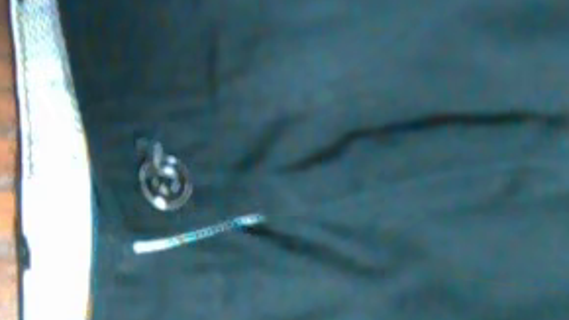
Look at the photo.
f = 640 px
Would you say the surface at 106,77 lies more than 6 inches from where the camera is?
yes
Checking: how far is the small metal snap button at 161,185 from my camera right now in inches? Round it.
8 inches
Is the pale grey waistband strip at 40,169 further back in the scene than the surface at 568,230?
no
How far into the scene is the surface at 212,95, counting from the camera in inches? Round it.
8 inches
What's the depth of the surface at 208,271 in this frame in inches? Round it.
8 inches
How far off is the surface at 22,220 from whoever took this picture in inches? Round it.
7 inches
